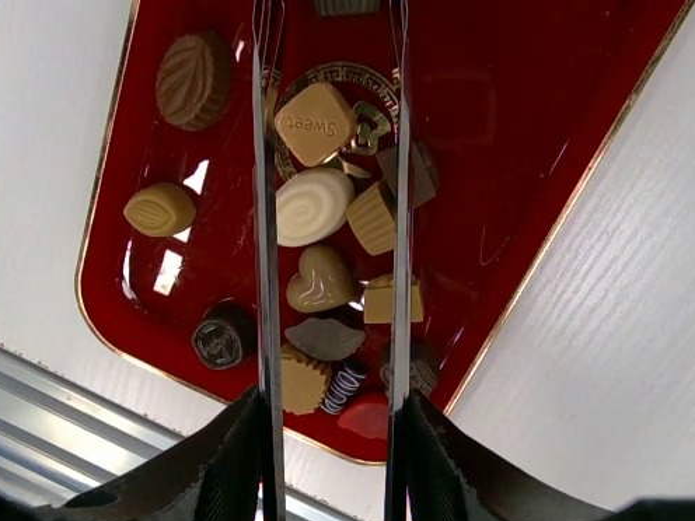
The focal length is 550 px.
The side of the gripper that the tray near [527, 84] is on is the right.
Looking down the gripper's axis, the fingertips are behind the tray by 0.109 metres.
